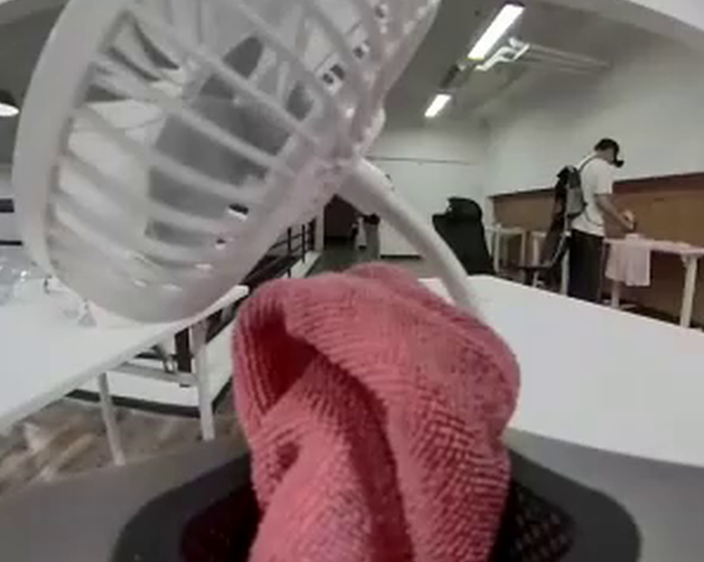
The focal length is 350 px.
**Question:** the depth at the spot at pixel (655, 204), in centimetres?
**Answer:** In camera coordinates, the spot at pixel (655, 204) has a depth of 267.5cm.

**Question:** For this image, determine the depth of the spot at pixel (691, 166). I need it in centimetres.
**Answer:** Seen from the camera, the spot at pixel (691, 166) lies at a depth of 219.4cm.

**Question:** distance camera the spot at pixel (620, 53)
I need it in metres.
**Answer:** The camera is separated from the spot at pixel (620, 53) by 2.735m.

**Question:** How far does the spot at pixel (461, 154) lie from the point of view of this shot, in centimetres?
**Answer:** The spot at pixel (461, 154) is at a depth of 522.1cm.

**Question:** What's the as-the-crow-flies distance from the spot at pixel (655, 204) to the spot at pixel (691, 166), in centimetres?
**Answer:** A straight line from the spot at pixel (655, 204) to the spot at pixel (691, 166) would be 53.7cm long.

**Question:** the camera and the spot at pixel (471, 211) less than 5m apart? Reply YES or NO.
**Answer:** YES

